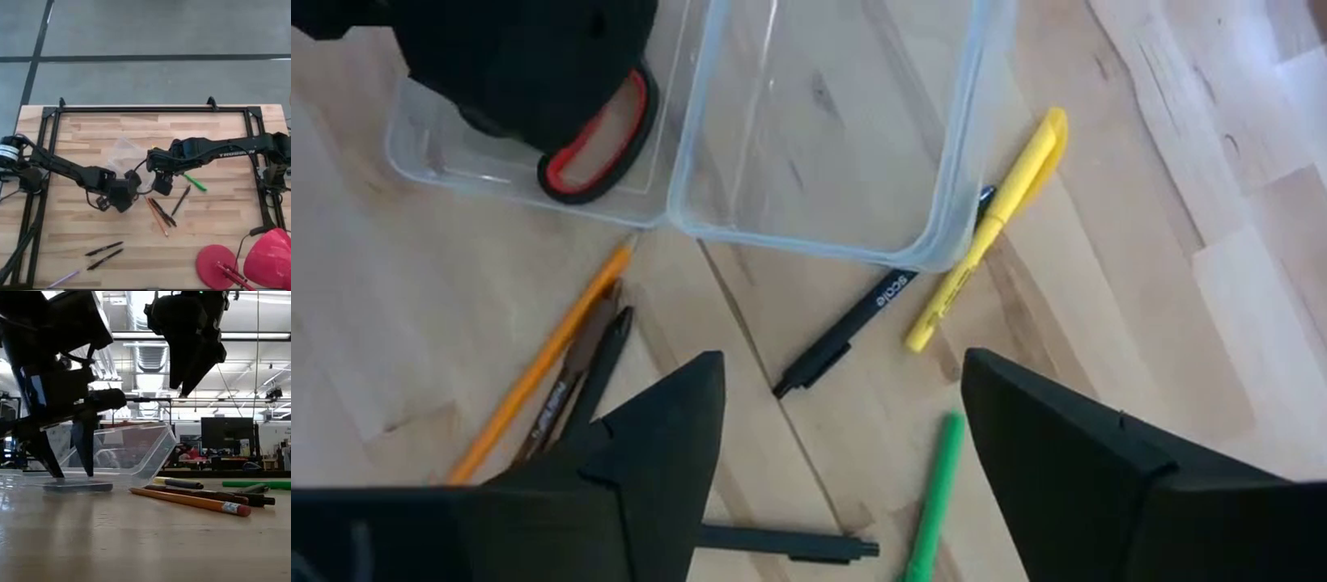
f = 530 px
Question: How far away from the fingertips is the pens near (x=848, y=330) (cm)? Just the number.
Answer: 14.2

